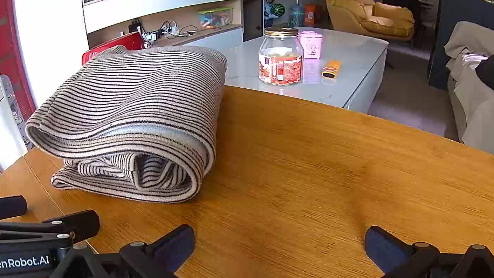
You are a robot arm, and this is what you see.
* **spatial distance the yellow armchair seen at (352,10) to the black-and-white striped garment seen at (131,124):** 220.0 cm
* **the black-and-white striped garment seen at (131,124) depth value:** 15.4 cm
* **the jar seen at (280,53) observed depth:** 60.7 cm
